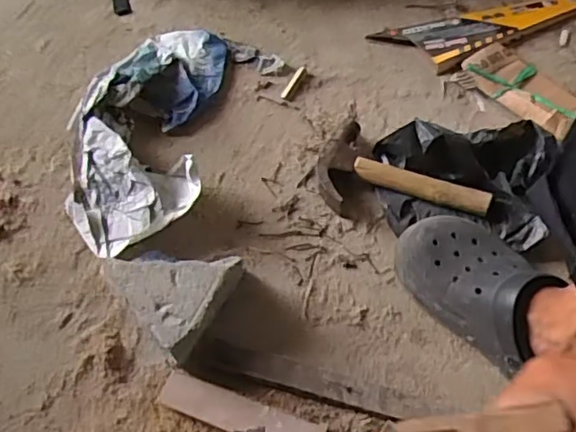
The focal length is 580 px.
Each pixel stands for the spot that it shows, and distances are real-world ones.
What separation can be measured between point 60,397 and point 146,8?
0.593 meters

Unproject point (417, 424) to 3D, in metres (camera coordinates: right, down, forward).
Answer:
(0.085, 0.137, 0.381)

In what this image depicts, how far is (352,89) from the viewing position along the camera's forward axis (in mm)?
825

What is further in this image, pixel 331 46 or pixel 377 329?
pixel 331 46

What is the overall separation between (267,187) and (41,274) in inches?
11.67

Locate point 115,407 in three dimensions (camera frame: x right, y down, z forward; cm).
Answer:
(-18.6, 20.6, 62.6)

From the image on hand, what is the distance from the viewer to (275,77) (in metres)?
0.841

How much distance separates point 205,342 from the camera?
63.4 cm

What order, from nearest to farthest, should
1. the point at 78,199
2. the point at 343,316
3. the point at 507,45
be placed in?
the point at 343,316 < the point at 78,199 < the point at 507,45

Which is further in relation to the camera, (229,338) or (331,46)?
(331,46)

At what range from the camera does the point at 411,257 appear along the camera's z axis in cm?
63.1

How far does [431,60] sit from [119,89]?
17.17 inches

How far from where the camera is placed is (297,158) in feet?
2.536

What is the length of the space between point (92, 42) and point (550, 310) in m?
0.735

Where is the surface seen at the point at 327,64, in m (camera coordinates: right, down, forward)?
(0.059, -0.222, 0.852)

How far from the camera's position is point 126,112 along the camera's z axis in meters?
0.800

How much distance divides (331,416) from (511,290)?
22.4 centimetres

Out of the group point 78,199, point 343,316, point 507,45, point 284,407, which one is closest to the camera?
point 284,407

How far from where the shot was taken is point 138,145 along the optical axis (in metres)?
0.796

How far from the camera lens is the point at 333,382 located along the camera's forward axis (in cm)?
60.8

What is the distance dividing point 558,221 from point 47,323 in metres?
0.561

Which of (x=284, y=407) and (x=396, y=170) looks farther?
(x=396, y=170)

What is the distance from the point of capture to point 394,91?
0.822 metres
